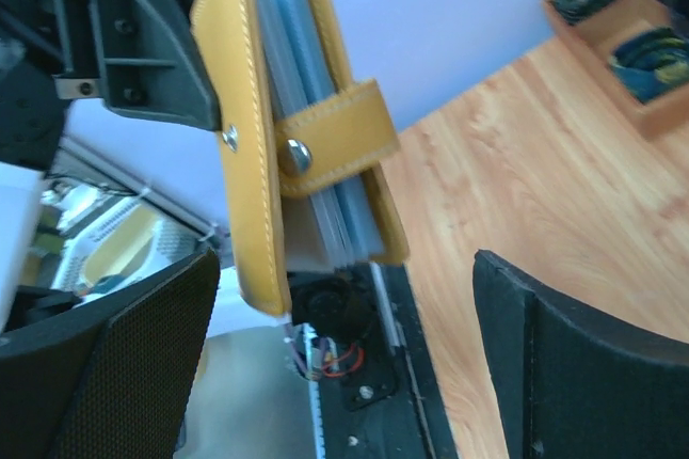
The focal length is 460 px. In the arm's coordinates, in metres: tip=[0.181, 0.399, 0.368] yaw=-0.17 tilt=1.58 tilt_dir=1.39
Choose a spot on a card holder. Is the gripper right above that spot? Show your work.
Card holder: pixel (343, 128)
Spot straight below the gripper: (345, 260)
Error right in the image: about 0.023 m
Error up in the image: about 0.014 m
Image right, in the arm's axes = (cos(yaw), sin(yaw)) = (cos(-0.17), sin(-0.17)) = (0.986, -0.169)
Image up, in the arm's axes = (-sin(yaw), cos(yaw)) = (0.169, 0.986)
Move = error right * image right + error up * image up = 0.023 * (0.986, -0.169) + 0.014 * (0.169, 0.986) = (0.025, 0.010) m
New position = tip + move = (0.181, 0.399) + (0.025, 0.010) = (0.206, 0.409) m
Distance to move = sqrt(0.025^2 + 0.010^2) = 0.027 m
Lined up (within 0.02 m)? 0.027 >= 0.02, so no
